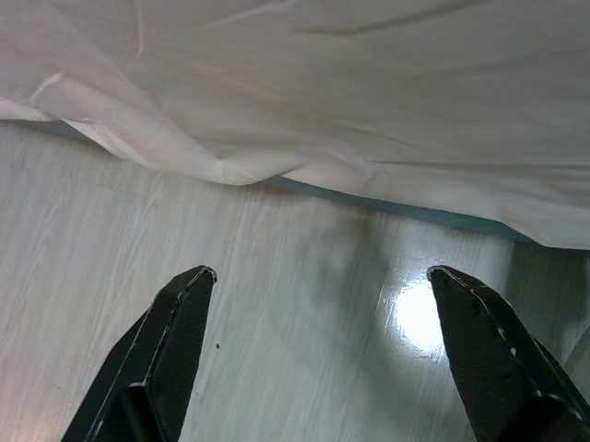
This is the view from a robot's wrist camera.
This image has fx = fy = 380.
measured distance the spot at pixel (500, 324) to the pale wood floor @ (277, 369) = 0.430m
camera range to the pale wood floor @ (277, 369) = 0.470m
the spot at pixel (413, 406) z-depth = 0.428m
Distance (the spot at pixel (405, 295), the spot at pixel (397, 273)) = 0.027m
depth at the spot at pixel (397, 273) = 0.457m
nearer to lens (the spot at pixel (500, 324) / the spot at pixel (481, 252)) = the spot at pixel (500, 324)
